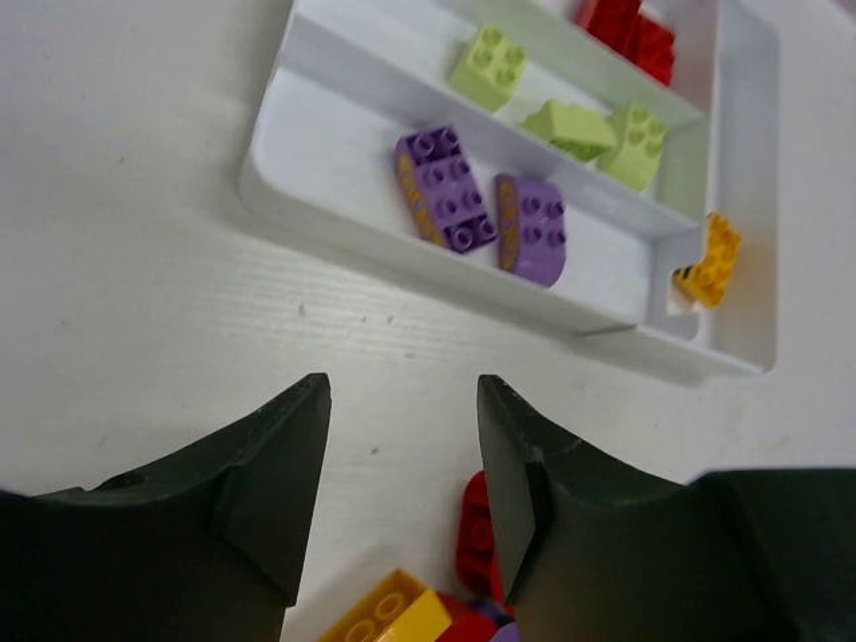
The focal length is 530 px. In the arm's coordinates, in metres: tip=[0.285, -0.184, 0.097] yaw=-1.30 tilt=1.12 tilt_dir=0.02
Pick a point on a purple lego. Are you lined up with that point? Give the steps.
Purple lego: pixel (438, 186)
Going straight down, the gripper lands at: (317, 397)
Gap right in the image ~ 0.047 m
Gap up in the image ~ 0.099 m
Image right, in the arm's axes = (cos(yaw), sin(yaw)) = (cos(-1.30), sin(-1.30)) = (0.267, -0.964)
Image up, in the arm's axes = (-sin(yaw), cos(yaw)) = (0.964, 0.267)
Move = gap right * image right + gap up * image up = 0.047 * (0.267, -0.964) + 0.099 * (0.964, 0.267) = (0.108, -0.019) m
Goal = tip + move = (0.285, -0.184) + (0.108, -0.019) = (0.393, -0.203) m
Length of the move = sqrt(0.108**2 + (-0.019)**2) = 0.110 m
Lined up (within 0.02 m)? 0.110 >= 0.02, so no
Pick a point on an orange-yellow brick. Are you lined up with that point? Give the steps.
Orange-yellow brick: pixel (702, 281)
Going straight down, the gripper lands at: (317, 397)
Gap right in the image ~ 0.246 m
Gap up in the image ~ 0.077 m
Image right, in the arm's axes = (cos(yaw), sin(yaw)) = (cos(-1.30), sin(-1.30)) = (0.267, -0.964)
Image up, in the arm's axes = (-sin(yaw), cos(yaw)) = (0.964, 0.267)
Move = gap right * image right + gap up * image up = 0.246 * (0.267, -0.964) + 0.077 * (0.964, 0.267) = (0.140, -0.217) m
Goal = tip + move = (0.285, -0.184) + (0.140, -0.217) = (0.425, -0.401) m
Length of the move = sqrt(0.140**2 + (-0.217)**2) = 0.258 m
Lined up (within 0.02 m)? 0.258 >= 0.02, so no
